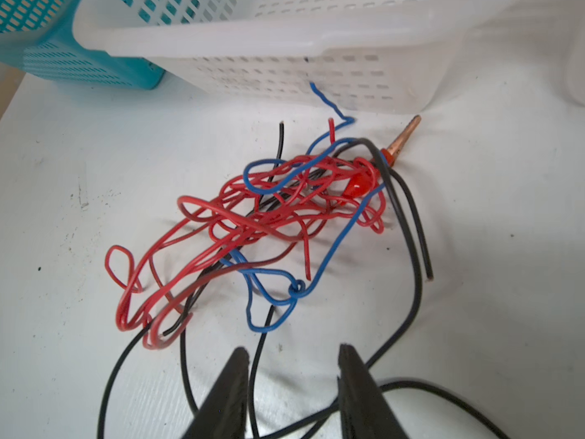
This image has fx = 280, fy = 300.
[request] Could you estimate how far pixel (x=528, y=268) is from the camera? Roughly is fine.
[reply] Approximately 0.14 meters.
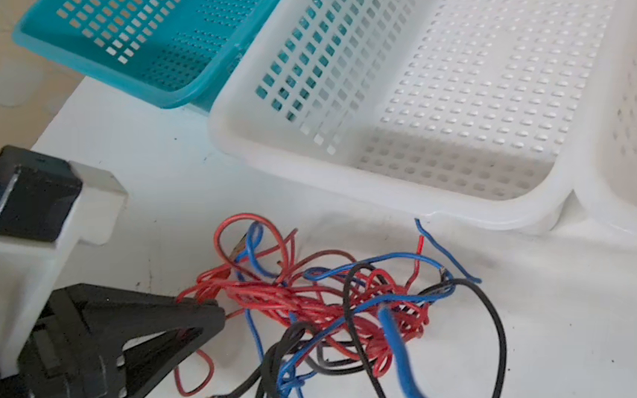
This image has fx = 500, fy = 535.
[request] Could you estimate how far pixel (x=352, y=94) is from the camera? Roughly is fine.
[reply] Approximately 0.44 meters.
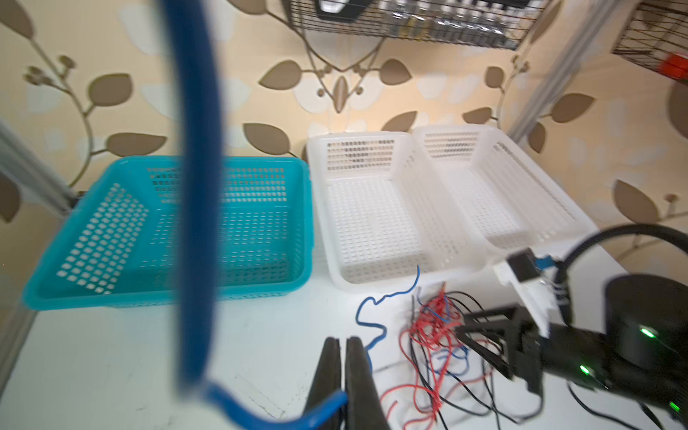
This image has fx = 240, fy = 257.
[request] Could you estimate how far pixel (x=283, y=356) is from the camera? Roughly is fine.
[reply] Approximately 0.37 meters.
